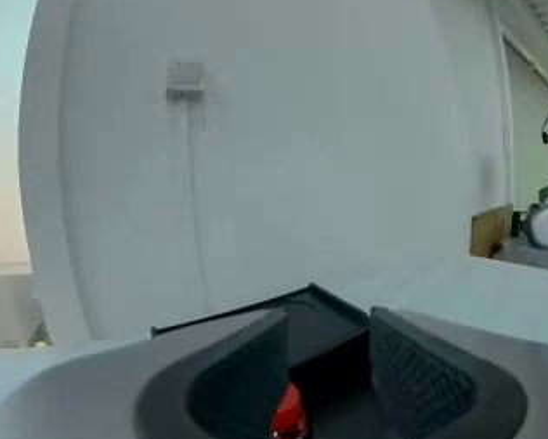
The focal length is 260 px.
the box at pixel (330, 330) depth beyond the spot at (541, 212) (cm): 21.2
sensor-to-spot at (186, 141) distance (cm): 58.4
